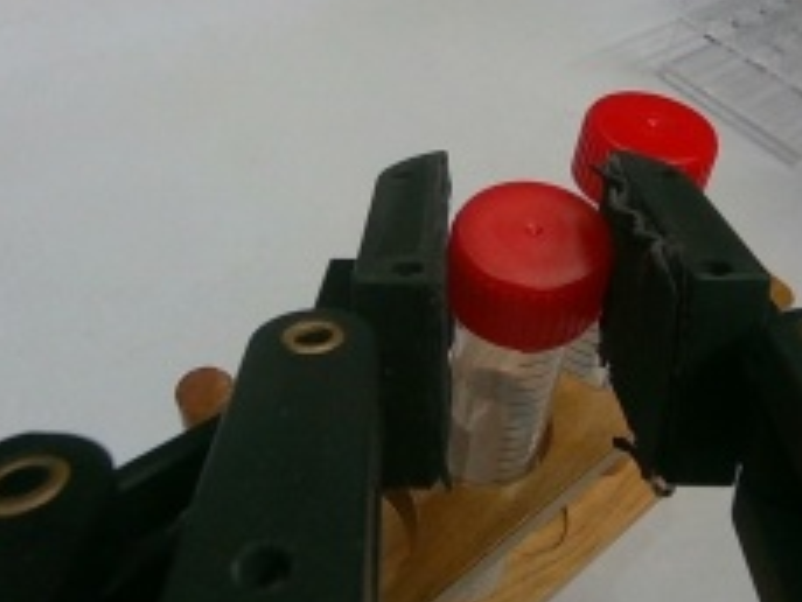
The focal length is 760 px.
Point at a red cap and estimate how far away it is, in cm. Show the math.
Position in the image: (530, 236)
Edge pixels: (528, 183), (528, 351)
Apparent size = 351 - 183 = 168 px
True size ≈ 2.1 cm
Depth = focal length × true size / apparent size = 760 × 2.1 / 168 = 9.5 cm
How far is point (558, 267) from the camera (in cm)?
8.9
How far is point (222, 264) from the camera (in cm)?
25.2
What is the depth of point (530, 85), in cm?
35.1
